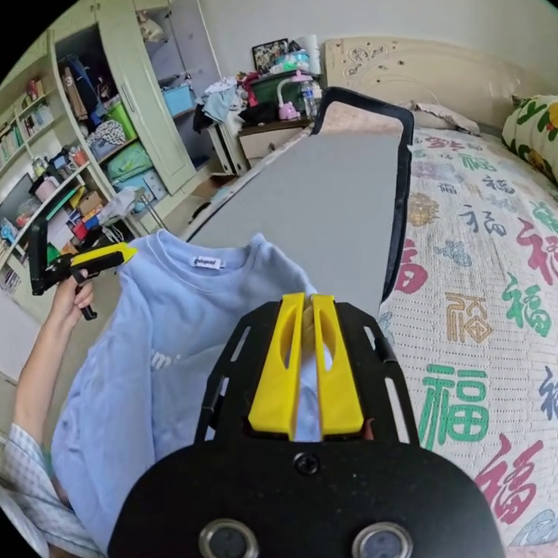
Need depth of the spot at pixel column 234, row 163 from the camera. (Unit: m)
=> 1.898 m
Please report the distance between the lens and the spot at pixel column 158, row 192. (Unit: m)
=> 2.140 m
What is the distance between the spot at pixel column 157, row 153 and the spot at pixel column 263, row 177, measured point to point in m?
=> 1.933 m
